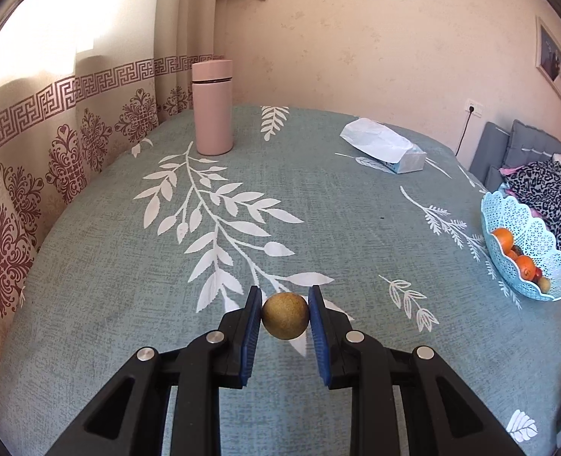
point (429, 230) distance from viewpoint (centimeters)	26.7
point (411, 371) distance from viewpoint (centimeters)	5.9
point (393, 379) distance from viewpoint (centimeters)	6.1
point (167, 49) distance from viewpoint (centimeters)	41.5
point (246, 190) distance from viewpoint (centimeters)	29.1
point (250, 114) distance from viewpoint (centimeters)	48.7
